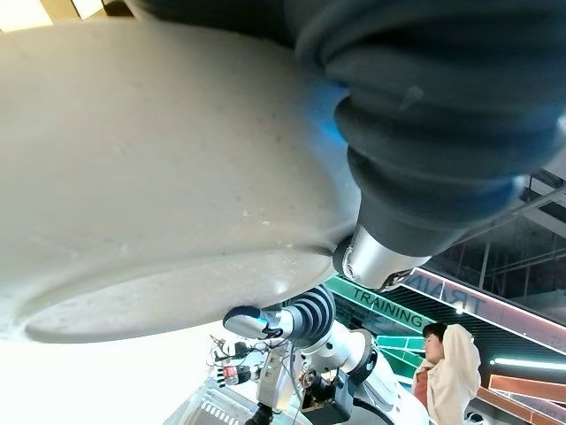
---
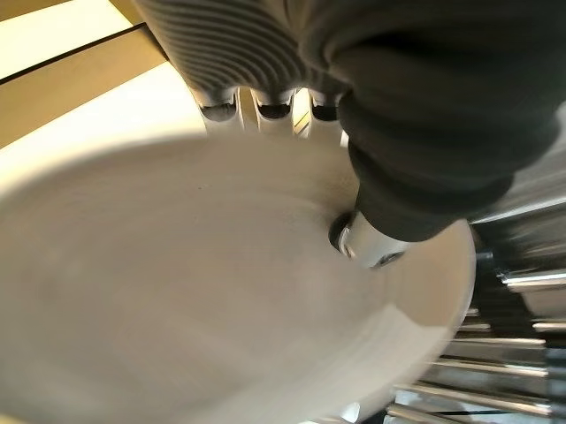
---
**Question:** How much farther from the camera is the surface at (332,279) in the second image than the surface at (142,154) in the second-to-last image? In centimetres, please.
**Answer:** 6.3

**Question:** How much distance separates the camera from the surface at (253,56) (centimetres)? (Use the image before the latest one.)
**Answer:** 6.6

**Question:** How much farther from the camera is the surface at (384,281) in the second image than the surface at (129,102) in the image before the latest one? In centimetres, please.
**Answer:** 5.0

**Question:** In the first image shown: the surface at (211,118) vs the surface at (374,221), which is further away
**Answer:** surface at (374,221)

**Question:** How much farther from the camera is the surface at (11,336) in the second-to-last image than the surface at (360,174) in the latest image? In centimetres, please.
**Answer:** 6.8

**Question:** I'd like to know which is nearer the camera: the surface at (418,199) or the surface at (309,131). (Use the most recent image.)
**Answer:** surface at (418,199)

